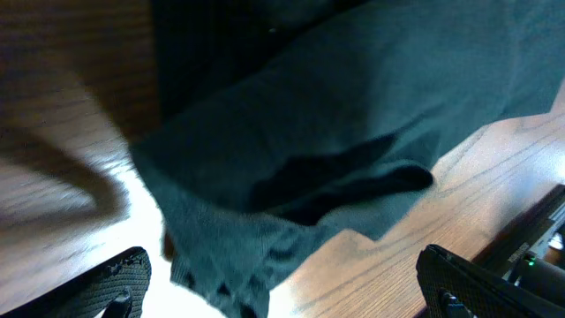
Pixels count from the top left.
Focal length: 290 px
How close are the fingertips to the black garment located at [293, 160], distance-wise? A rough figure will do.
0.04 metres
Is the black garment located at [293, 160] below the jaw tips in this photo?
no
